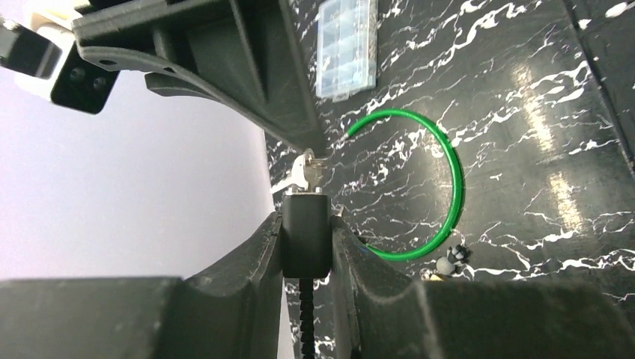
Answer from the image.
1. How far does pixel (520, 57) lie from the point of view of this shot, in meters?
I'd estimate 0.430 m.
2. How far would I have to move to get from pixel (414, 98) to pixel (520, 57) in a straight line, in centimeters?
It comes to 16.4 cm.
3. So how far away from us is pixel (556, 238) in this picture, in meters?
Roughly 0.392 m from the viewpoint.
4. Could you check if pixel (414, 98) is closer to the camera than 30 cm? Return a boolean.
False
